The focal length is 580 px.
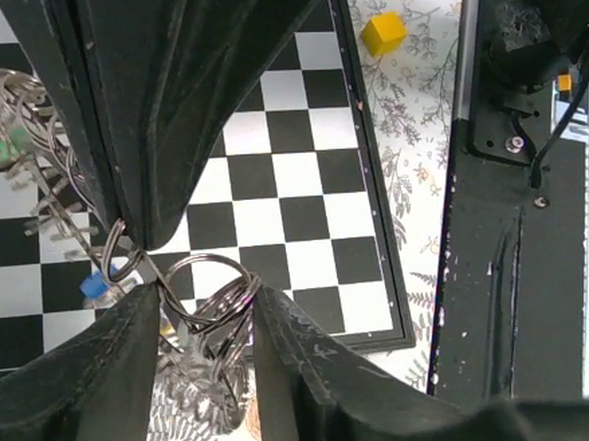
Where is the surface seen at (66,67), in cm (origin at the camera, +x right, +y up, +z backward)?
(-3.5, 2.4, -8.5)

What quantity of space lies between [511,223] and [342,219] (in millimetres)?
154

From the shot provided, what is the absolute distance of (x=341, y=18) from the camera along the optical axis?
0.505m

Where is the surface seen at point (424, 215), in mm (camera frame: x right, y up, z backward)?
(104, 4, -494)

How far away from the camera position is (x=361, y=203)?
0.460 metres

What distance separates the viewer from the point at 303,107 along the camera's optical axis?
1.546ft

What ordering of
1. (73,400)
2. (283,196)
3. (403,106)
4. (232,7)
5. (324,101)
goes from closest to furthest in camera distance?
1. (73,400)
2. (232,7)
3. (283,196)
4. (324,101)
5. (403,106)

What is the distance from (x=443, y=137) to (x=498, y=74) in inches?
2.96

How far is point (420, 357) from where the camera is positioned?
0.458 metres

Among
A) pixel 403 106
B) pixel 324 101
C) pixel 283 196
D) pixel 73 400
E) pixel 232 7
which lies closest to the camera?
pixel 73 400

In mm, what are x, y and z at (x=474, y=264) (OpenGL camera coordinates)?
(143, -36, -491)

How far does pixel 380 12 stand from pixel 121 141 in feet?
1.614

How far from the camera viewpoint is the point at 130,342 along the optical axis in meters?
0.104

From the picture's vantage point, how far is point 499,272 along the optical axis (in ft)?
1.621

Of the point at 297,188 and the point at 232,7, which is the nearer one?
the point at 232,7

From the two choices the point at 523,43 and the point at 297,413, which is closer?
the point at 297,413

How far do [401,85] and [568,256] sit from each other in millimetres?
199

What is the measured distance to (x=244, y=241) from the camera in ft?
1.402

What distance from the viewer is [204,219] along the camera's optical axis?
42.4 centimetres

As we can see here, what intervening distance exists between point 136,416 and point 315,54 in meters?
0.419

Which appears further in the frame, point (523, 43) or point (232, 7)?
point (523, 43)

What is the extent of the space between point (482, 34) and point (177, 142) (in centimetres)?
50.6

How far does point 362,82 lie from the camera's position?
19.30 inches
